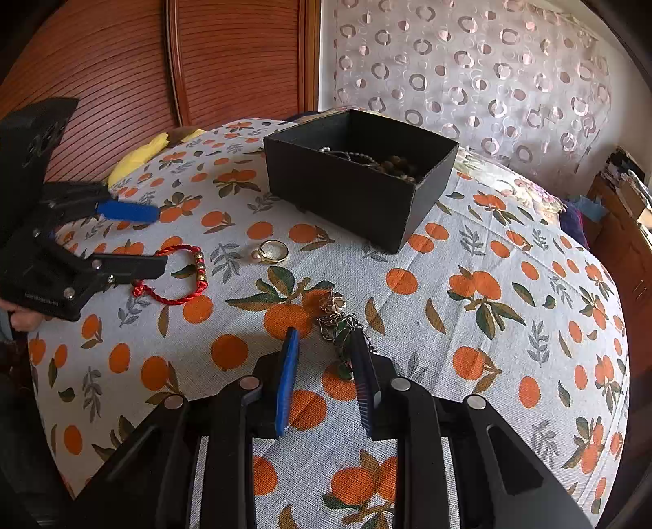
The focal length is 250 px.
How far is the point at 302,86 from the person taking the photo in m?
1.075

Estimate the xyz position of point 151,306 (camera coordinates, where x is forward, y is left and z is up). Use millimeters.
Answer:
(140, 117, -22)

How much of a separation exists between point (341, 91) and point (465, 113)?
1083 millimetres

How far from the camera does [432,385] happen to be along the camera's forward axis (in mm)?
114

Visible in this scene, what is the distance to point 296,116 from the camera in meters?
1.103

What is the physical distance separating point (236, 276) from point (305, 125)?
0.148m

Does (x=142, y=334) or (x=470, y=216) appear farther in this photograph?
(x=470, y=216)

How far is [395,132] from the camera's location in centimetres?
22.3

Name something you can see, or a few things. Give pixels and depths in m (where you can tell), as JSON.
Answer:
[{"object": "gold pearl ring", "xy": [271, 252]}, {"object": "table", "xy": [509, 326], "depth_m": 0.133}, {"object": "red cord bracelet", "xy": [179, 277]}, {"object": "black jewelry box", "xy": [359, 179], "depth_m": 0.147}]

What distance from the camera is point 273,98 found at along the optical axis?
0.974 m

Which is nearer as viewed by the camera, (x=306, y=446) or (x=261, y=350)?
(x=306, y=446)

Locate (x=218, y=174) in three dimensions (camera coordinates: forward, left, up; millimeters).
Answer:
(249, 120, 113)

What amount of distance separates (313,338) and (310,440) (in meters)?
0.054

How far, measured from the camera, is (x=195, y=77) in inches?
23.67

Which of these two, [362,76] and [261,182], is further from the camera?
[362,76]

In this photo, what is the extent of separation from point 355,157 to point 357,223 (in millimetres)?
137

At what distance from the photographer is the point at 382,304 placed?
146mm

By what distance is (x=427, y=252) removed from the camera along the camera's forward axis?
0.571ft
